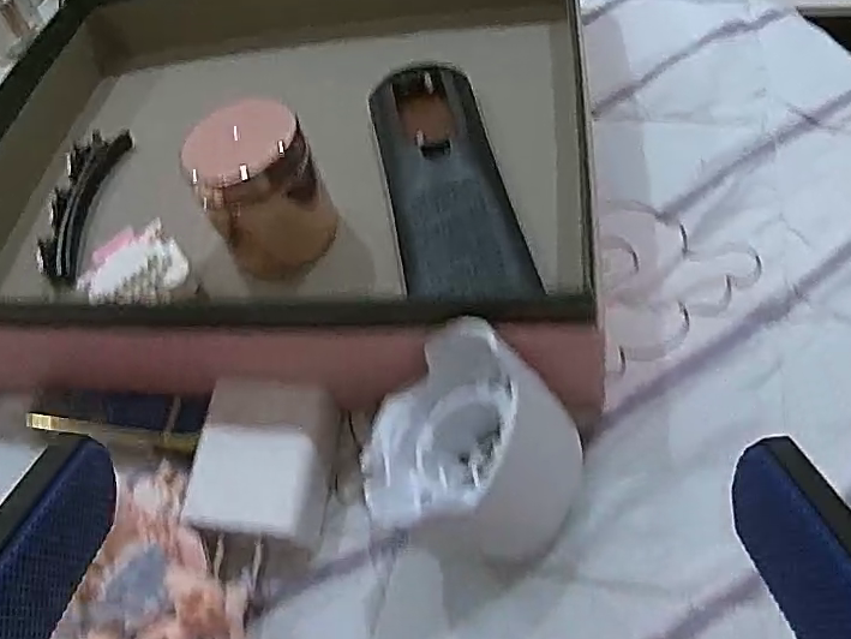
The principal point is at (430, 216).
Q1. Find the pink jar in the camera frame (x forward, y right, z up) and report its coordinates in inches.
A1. (9.7, -2.3, 1.0)

